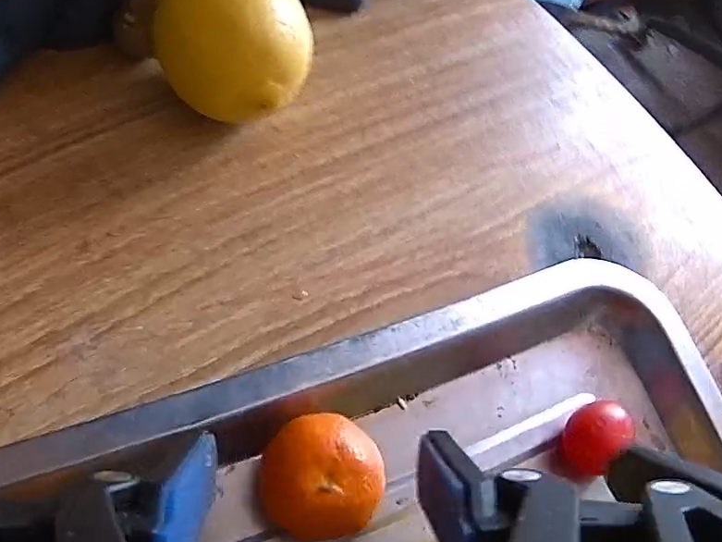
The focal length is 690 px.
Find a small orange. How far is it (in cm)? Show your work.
Pixel: (323, 477)
Endpoints: (257, 477), (385, 477)
Size in the image = 385 - 257 = 128 px
Real size ≈ 3.4 cm
Distance = focal length × real size / size in the image = 690 × 3.4 / 128 = 18.3 cm
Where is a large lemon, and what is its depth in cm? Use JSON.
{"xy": [233, 38], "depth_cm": 21.3}
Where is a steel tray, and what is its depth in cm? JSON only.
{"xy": [672, 329], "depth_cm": 22.7}
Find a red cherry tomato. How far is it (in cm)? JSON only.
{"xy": [595, 436], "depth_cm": 19.9}
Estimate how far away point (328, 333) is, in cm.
21.7
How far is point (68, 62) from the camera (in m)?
0.250
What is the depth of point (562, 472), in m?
0.208
